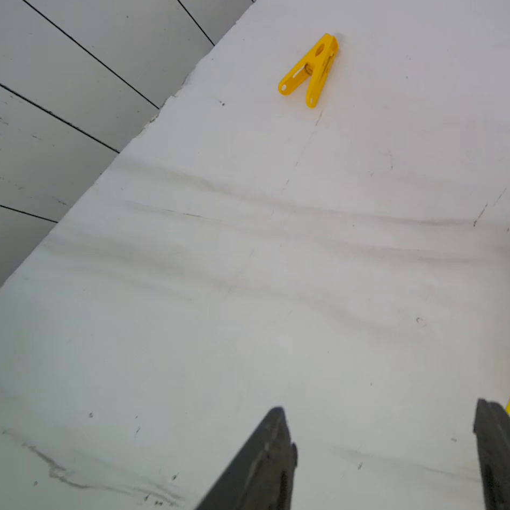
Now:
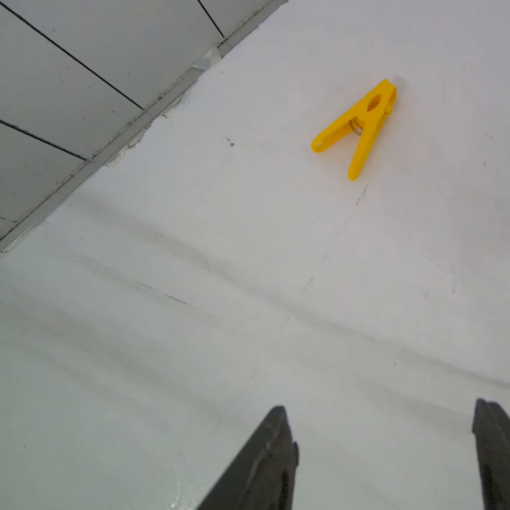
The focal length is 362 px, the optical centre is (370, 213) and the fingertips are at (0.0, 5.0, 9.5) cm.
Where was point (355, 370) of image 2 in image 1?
[324, 235]
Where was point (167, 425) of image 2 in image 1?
[192, 300]
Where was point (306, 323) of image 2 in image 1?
[286, 211]
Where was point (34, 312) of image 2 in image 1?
[91, 244]
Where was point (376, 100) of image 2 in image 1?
[321, 48]
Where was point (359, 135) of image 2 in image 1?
[311, 75]
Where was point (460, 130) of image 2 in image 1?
[387, 59]
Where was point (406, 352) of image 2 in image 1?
[361, 216]
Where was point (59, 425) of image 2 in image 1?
[115, 316]
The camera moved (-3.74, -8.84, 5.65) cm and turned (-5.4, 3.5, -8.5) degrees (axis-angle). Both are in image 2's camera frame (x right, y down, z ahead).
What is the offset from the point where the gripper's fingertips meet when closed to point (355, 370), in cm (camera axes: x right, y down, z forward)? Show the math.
Same point in image 1: (324, 235)
Lens distortion: small
Corrected for the turn = (324, 235) rotated by (5.4, -3.5, 8.5) degrees = (301, 192)
Disparity in y = 192 - 370 = -178 px
Pixels from centre = 192 - 213 = -21 px
Depth = (focal length * move down - pixels from centre * move ahead) / disparity = (362 * (-8.84) - (-21) * 5.65) / (-178) = (-3200.08 - (-118.65)) / (-178) = -3081.43 / (-178) = 17.3 cm
Right of the camera ≈ -0.7 cm
Down from the camera ≈ 7.1 cm
From the fingertips = (right, down, depth) - fingertips = (-0.7, 7.1, 17.3) - (0.0, 5.0, 9.5) = (-0.7, 2.1, 7.8) cm
Between the fingers? no
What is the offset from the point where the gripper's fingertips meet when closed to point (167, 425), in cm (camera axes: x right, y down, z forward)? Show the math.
Same point in image 1: (192, 300)
Lens distortion: small
Corrected for the turn = (192, 300) rotated by (5.4, -3.5, 8.5) degrees = (158, 238)
Disparity in y = 238 - 425 = -187 px
Pixels from centre = 238 - 213 = 25 px
Depth = (focal length * move down - pixels from centre * move ahead) / disparity = (362 * (-8.84) - 25 * 5.65) / (-187) = (-3200.08 - 141.25) / (-187) = -3341.33 / (-187) = 17.9 cm
Right of the camera ≈ -10.1 cm
Down from the camera ≈ 9.9 cm
From the fingertips = (right, down, depth) - fingertips = (-10.1, 9.9, 17.9) - (0.0, 5.0, 9.5) = (-10.1, 4.9, 8.4) cm
Between the fingers? no
